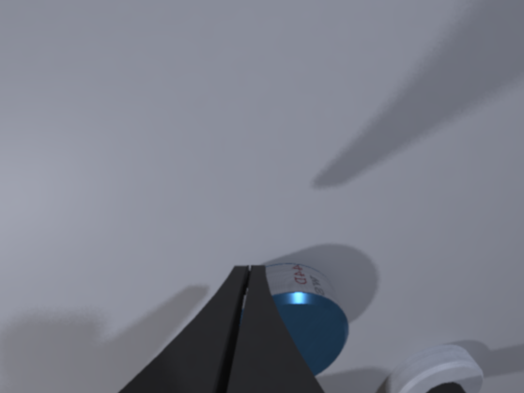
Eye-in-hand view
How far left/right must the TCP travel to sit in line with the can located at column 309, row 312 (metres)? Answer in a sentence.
Lining my fingers up with the can located at column 309, row 312 takes a sideways move of 0.032m right.

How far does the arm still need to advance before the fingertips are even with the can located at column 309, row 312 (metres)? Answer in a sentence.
The approach-axis offset between the TCP and the can located at column 309, row 312 is 0.031m.

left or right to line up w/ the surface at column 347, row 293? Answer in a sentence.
The lateral correction needed for the surface at column 347, row 293 is to the right.

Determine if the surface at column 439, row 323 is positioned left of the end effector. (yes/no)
No

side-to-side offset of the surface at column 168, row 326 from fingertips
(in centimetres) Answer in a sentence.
The sideways correction needed to align the end effector with the surface at column 168, row 326 is 6.3cm left.

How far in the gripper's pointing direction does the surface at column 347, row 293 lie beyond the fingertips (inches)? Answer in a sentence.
Along where the gripper points, the separation between its tips and the surface at column 347, row 293 is 3.0in.

